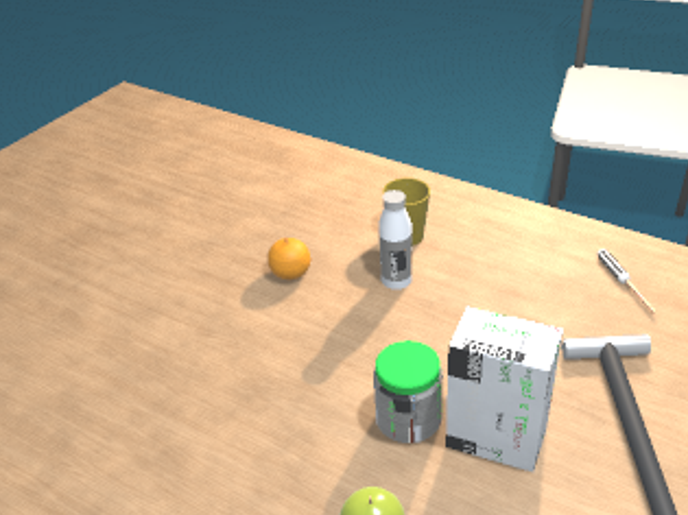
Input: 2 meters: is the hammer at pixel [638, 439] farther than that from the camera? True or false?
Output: false
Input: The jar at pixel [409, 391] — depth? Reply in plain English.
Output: Somewhere near 0.83 meters.
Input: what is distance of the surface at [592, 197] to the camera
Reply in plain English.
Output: I'd say 2.49 meters.
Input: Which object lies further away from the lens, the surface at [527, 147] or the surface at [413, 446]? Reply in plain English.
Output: The surface at [527, 147] is more distant.
